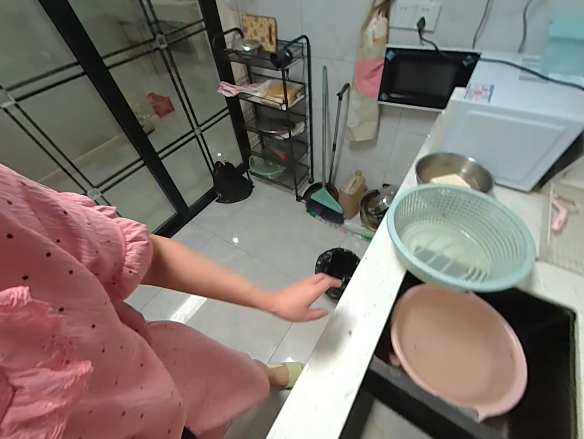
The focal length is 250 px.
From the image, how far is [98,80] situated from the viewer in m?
1.171

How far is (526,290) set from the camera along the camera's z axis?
635 millimetres

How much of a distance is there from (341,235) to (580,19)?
4.223 ft

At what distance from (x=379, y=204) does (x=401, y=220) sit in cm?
81.8

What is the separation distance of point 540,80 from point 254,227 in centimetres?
154.6

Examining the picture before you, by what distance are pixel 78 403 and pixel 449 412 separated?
2.077ft

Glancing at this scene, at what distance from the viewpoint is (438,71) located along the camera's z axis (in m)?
1.036

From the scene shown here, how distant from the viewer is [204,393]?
49.2 cm

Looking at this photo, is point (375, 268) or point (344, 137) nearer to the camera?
point (375, 268)

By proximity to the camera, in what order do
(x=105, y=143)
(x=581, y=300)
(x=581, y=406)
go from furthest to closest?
1. (x=105, y=143)
2. (x=581, y=300)
3. (x=581, y=406)

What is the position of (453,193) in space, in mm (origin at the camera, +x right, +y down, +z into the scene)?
(460, -75, 718)

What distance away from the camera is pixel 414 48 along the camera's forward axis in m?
1.093

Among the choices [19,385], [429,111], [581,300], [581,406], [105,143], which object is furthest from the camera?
[105,143]

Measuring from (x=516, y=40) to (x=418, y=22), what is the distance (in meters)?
0.353

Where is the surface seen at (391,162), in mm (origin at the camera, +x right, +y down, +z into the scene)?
(620, -356, 1570)

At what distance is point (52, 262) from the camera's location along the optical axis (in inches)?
7.91

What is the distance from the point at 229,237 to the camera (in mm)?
1767

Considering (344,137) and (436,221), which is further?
(344,137)

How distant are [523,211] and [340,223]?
1024 mm

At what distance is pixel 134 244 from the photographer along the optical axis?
1.048 ft

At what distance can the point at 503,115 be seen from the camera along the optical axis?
71.9 centimetres

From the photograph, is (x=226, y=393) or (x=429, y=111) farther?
(x=429, y=111)

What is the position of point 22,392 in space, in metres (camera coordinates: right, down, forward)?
(-0.191, 0.122, 0.178)
